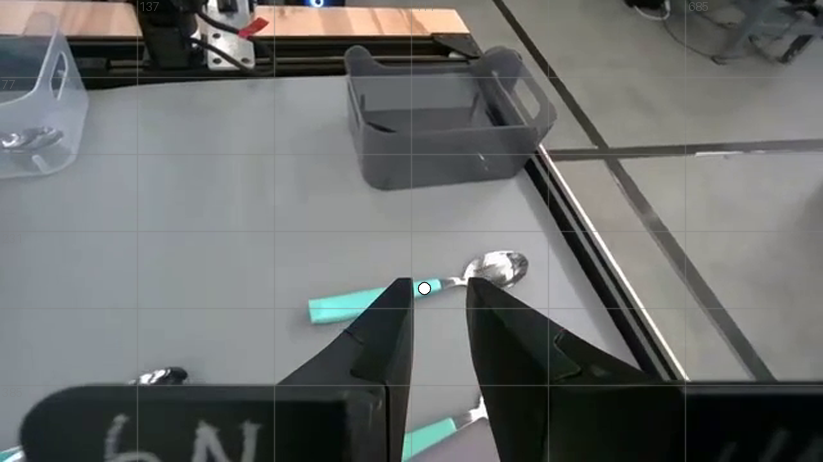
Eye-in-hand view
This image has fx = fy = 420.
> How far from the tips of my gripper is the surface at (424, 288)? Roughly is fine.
24cm.
